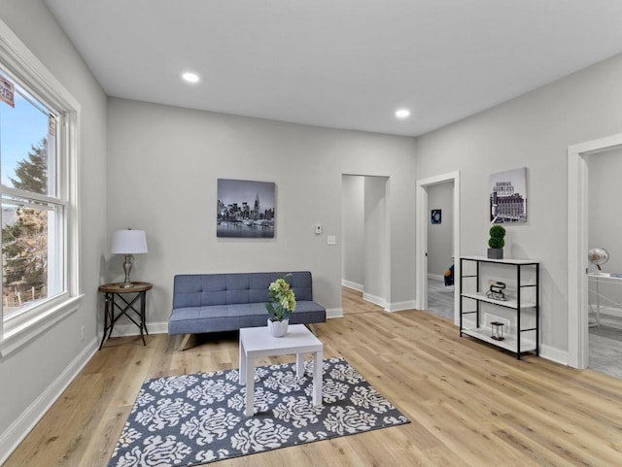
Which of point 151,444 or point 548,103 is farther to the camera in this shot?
point 548,103

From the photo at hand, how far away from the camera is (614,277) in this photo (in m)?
3.89

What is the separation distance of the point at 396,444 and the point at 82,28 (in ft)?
12.2

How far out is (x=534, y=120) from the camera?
3.59m

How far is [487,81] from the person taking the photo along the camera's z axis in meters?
3.42

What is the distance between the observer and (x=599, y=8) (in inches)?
91.0

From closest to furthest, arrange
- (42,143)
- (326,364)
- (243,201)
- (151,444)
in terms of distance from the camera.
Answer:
(151,444)
(42,143)
(326,364)
(243,201)

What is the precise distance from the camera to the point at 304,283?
455 cm

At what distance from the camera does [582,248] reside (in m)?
3.14

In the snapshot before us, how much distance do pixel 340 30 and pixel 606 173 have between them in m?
4.70

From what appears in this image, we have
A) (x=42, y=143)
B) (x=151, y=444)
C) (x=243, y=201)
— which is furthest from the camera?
(x=243, y=201)

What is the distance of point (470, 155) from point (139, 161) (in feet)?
13.7

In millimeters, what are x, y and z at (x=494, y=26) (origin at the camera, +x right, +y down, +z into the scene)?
(1380, -1560, 2537)

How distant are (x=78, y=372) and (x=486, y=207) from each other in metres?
4.63

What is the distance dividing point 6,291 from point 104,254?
74.4 inches

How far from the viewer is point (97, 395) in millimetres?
2561

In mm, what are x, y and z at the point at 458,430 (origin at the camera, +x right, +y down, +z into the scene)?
(938, 1257, 2145)

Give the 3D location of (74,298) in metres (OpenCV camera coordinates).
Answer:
(-1.99, 0.55, 2.82)

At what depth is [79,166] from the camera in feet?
9.71

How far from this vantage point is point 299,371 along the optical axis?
2891 millimetres

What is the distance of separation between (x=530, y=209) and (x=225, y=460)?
3652 millimetres

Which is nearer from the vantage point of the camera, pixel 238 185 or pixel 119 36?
pixel 119 36
